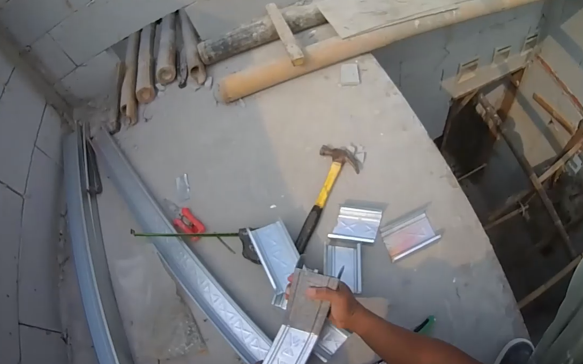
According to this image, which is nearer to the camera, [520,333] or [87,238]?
[520,333]

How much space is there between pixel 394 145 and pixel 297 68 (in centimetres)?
35.3

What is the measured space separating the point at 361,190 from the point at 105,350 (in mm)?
754

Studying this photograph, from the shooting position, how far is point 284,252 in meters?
0.683

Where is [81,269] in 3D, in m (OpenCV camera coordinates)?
(-0.562, 0.252, 0.739)

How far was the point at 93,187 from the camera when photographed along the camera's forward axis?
91.8cm

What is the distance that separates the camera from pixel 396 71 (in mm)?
1599

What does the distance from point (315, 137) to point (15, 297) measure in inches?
36.45

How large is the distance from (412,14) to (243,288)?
88.1 cm

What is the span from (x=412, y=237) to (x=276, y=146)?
1.314ft

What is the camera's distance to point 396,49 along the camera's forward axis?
4.855 feet

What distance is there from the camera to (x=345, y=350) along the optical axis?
0.593 m

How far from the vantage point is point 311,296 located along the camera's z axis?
511 millimetres

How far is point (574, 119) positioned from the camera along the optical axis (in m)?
1.597

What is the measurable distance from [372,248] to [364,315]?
7.81 inches

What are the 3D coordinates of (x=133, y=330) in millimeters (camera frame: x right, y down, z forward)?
(-368, 365, 666)

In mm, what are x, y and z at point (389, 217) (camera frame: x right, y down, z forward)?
(213, 80, 696)

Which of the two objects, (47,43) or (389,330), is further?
(47,43)

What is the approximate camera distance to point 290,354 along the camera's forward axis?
1.829 ft

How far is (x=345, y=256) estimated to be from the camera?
2.193ft
